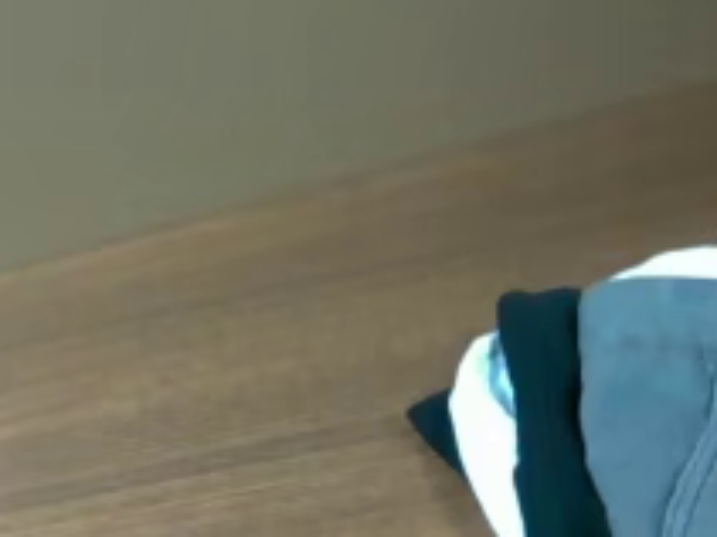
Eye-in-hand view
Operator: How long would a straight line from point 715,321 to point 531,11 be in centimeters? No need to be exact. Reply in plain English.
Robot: The segment joining point 715,321 and point 531,11 has a length of 25 centimetres.
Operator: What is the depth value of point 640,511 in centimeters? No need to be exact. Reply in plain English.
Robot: Point 640,511 lies at roughly 31 centimetres from the camera.
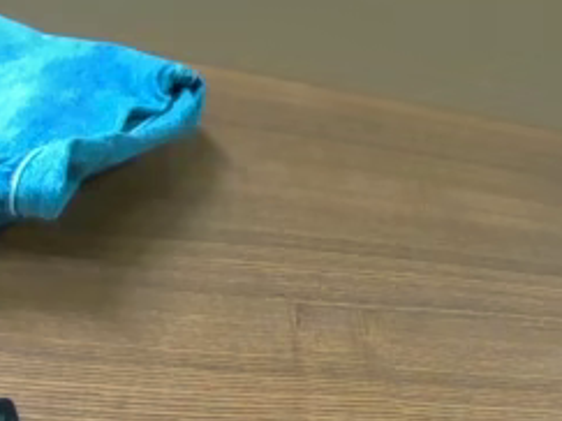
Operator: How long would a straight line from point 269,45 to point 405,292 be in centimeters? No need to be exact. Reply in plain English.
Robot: The segment joining point 269,45 and point 405,292 has a length of 27 centimetres.
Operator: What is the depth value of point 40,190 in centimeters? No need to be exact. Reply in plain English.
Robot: Point 40,190 lies at roughly 32 centimetres from the camera.
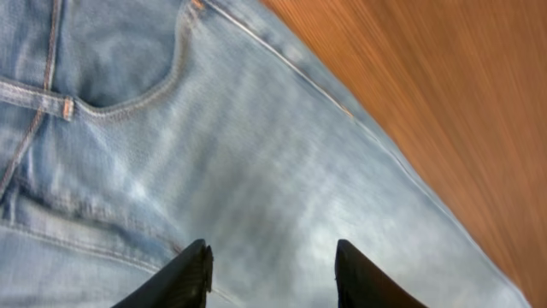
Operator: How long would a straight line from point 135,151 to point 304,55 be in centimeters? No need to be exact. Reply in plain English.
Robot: The segment joining point 135,151 and point 304,55 has a length of 14 centimetres.
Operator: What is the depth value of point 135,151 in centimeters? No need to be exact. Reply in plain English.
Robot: Point 135,151 lies at roughly 20 centimetres from the camera.
